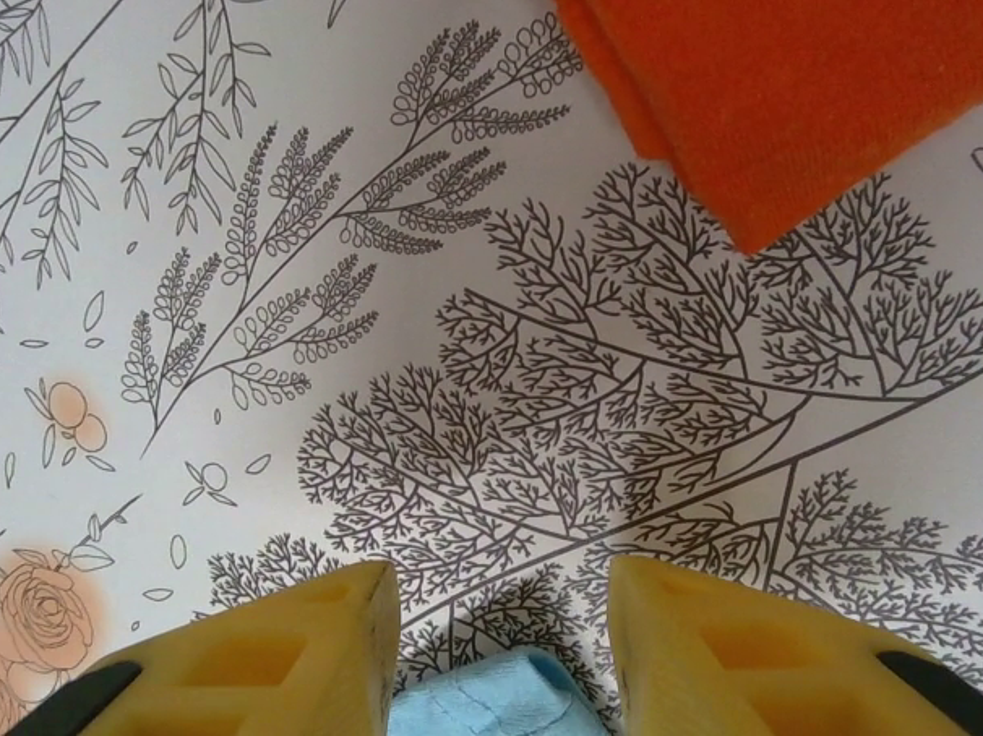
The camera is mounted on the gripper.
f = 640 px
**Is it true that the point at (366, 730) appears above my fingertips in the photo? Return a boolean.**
False.

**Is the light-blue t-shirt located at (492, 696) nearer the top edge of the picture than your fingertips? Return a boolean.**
False.

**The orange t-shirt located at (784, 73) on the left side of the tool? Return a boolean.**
false

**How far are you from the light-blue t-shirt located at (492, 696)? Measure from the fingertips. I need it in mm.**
Approximately 27mm.

